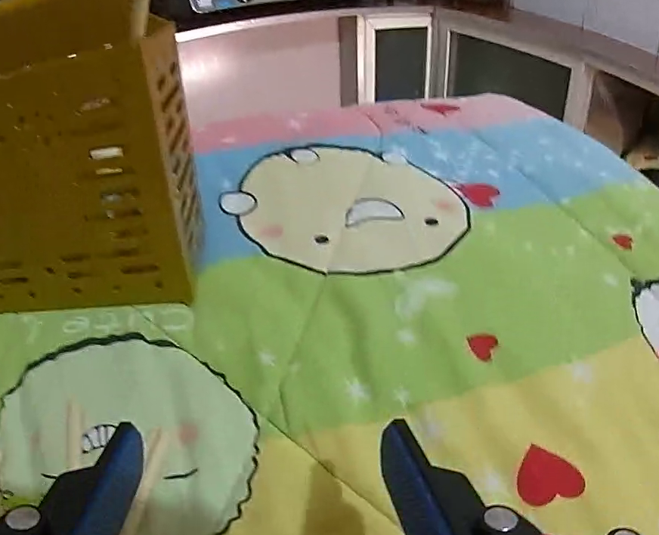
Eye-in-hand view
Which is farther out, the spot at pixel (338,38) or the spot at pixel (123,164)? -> spot at pixel (338,38)
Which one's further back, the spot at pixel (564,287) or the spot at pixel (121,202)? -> spot at pixel (564,287)
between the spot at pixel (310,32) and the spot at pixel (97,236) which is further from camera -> spot at pixel (310,32)
